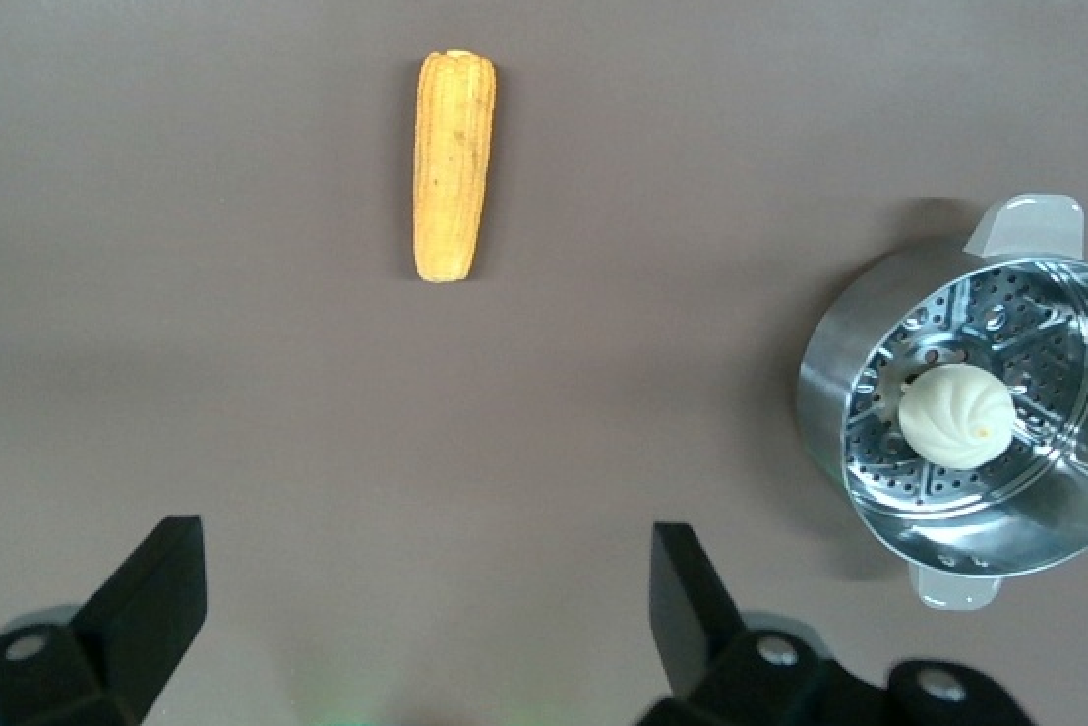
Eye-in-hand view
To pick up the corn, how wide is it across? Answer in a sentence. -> The corn measures 4.9 centimeters across.
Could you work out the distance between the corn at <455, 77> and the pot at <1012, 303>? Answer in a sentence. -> The distance from the corn at <455, 77> to the pot at <1012, 303> is 45.9 centimeters.
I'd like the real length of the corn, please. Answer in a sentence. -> The maximum extent of the corn is roughly 15.6 centimeters.
